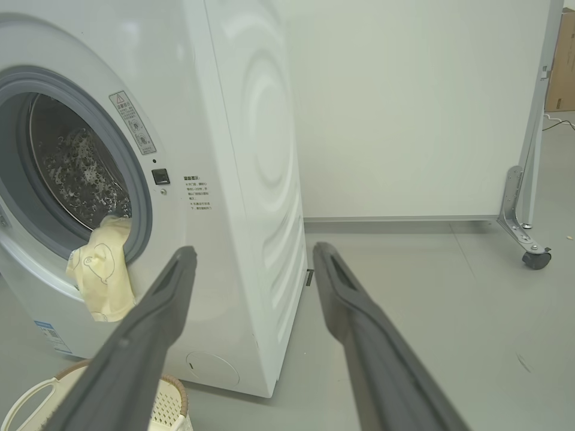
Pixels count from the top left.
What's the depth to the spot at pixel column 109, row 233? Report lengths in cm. It's about 50.1 cm away.
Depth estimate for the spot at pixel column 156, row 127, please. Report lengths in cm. That's 34.3 cm.
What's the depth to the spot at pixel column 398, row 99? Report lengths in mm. Depth: 882 mm.
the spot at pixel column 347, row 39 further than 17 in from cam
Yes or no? yes
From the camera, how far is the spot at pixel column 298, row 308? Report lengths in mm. About 811 mm.
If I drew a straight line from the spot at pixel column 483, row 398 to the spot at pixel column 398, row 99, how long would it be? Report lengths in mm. The distance is about 749 mm.
